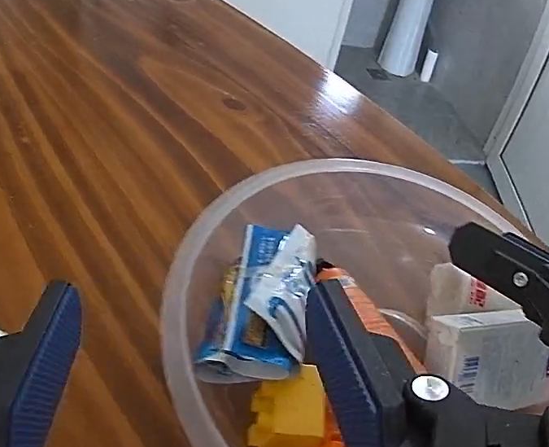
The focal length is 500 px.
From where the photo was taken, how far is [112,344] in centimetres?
21.2

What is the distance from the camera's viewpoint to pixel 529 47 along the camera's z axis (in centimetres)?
157.0

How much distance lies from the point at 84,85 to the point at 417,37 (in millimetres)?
2076

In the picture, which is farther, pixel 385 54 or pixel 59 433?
pixel 385 54

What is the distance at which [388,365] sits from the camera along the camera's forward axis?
0.092 m

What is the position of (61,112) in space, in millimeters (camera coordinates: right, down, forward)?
(-146, -75, 316)

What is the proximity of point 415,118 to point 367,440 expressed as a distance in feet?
6.527

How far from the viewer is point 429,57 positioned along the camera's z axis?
7.052ft

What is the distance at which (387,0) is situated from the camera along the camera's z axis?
213.1cm

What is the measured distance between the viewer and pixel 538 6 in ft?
4.892

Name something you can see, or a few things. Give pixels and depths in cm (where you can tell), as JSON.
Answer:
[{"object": "clear plastic bowl", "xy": [360, 165]}, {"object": "blue-white packet", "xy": [263, 310], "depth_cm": 18.7}, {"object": "yellow brick", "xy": [283, 412], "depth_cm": 17.7}]

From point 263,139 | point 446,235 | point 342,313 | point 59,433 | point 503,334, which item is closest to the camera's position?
point 342,313

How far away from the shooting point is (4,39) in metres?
0.369

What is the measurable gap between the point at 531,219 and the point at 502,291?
152.5cm

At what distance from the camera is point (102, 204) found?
0.268 metres

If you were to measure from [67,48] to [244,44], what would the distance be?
0.163m

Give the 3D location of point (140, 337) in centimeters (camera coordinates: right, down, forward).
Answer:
(-5.9, 5.3, 21.8)
